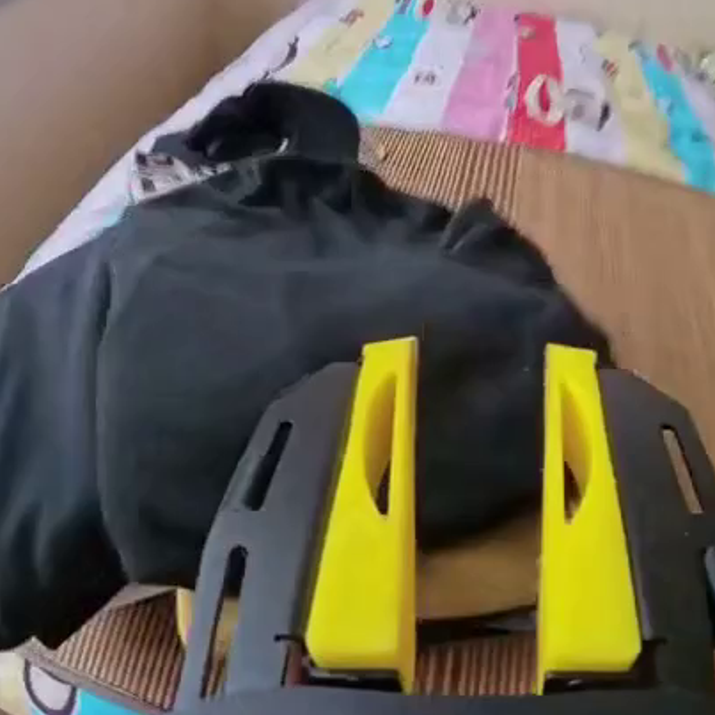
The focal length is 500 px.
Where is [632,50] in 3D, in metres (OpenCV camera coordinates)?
(0.756, -0.922, 1.157)

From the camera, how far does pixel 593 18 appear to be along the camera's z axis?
3.995 feet

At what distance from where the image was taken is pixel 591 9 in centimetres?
119.7

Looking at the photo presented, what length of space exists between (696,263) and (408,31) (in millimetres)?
986

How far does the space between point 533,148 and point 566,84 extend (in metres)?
0.35

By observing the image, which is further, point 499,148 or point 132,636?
point 499,148

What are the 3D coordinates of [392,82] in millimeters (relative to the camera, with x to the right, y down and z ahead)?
(51, -574, 969)

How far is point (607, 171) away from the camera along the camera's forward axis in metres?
0.77

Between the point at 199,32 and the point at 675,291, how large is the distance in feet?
5.59

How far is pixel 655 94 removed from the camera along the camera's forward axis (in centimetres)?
97.8

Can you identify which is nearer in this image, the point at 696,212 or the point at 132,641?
the point at 132,641

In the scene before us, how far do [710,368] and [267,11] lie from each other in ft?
5.83

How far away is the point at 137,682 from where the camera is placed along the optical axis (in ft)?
1.13

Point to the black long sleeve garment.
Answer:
[212,359]

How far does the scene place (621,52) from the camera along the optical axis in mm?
1138

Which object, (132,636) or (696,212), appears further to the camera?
(696,212)

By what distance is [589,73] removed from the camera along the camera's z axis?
102.9 cm

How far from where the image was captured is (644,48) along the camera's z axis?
116.5 centimetres

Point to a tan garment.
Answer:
(479, 568)
